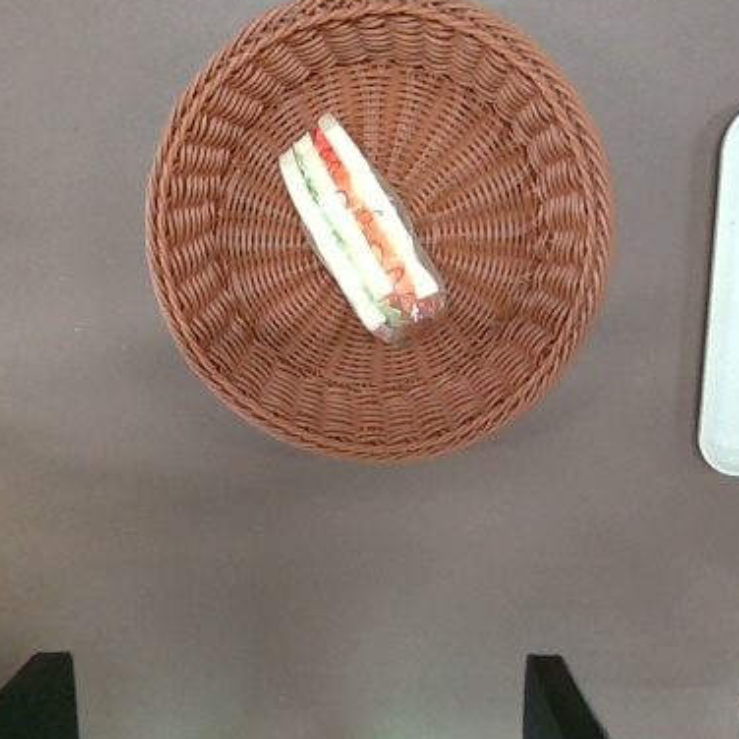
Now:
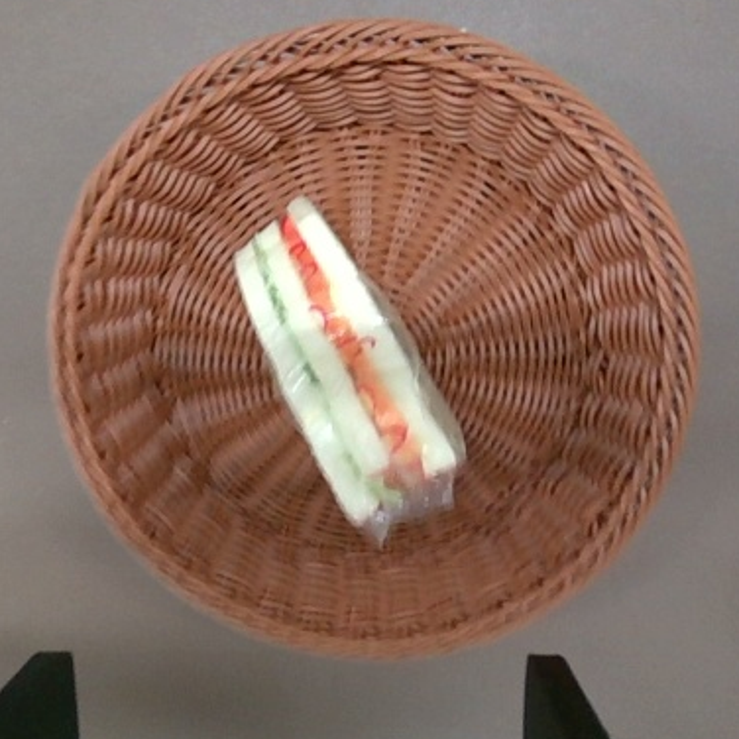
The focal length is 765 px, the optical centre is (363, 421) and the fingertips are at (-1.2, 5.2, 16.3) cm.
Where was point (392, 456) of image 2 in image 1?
[394, 286]
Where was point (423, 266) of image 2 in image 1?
[416, 166]
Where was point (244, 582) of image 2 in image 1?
[283, 408]
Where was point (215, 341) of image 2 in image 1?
[262, 225]
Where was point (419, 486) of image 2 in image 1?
[412, 307]
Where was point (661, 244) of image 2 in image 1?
[585, 146]
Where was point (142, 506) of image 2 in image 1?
[208, 349]
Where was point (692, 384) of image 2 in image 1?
[609, 250]
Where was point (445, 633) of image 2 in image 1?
[432, 440]
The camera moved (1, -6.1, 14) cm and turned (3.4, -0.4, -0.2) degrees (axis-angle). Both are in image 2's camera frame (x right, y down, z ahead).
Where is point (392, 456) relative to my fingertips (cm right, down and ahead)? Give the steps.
Match in image 1: (394, 286)
Lens distortion: small
Corrected for the turn = (394, 286) rotated by (-3.4, 0.4, 0.2) degrees = (399, 332)
Shift in y = 332 - 456 = -124 px
Pixels from centre = 332 - 421 = -89 px
Depth = (focal length * move down - pixels from centre * move ahead) / shift = (765 * (-6.1) - (-89) * 14) / (-124) = (-4666.5 - (-1246)) / (-124) = -3420.5 / (-124) = 27.6 cm
Right of the camera = (x - centre x) * depth / focal length = (392 - 363) * 27.6 / 765 = 1.0 cm
Down from the camera = (y - centre y) * depth / focal length = (456 - 421) * 27.6 / 765 = 1.3 cm
Offset = (right, down, depth) - fingertips = (1.0, 1.3, 27.6) - (-1.2, 5.2, 16.3) = (2.2, -3.9, 11.3) cm
If I closed now, would that point be between the fingertips? no
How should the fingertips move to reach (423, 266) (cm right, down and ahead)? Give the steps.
Match in image 1: (416, 166)
Lens distortion: small
Corrected for the turn = (416, 166) rotated by (-3.4, 0.4, 0.2) degrees = (421, 216)
Shift in y = 216 - 266 = -50 px
Pixels from centre = 216 - 421 = -205 px
Depth = (focal length * move down - pixels from centre * move ahead) / shift = (765 * (-6.1) - (-205) * 14) / (-50) = (-4666.5 - (-2870)) / (-50) = -1796.5 / (-50) = 35.9 cm
Right of the camera = (x - centre x) * depth / focal length = (423 - 363) * 35.9 / 765 = 2.8 cm
Down from the camera = (y - centre y) * depth / focal length = (266 - 421) * 35.9 / 765 = -7.3 cm
Offset = (right, down, depth) - fingertips = (2.8, -7.3, 35.9) - (-1.2, 5.2, 16.3) = (4.0, -12.5, 19.6) cm
If I closed now, would that point be between the fingertips? no
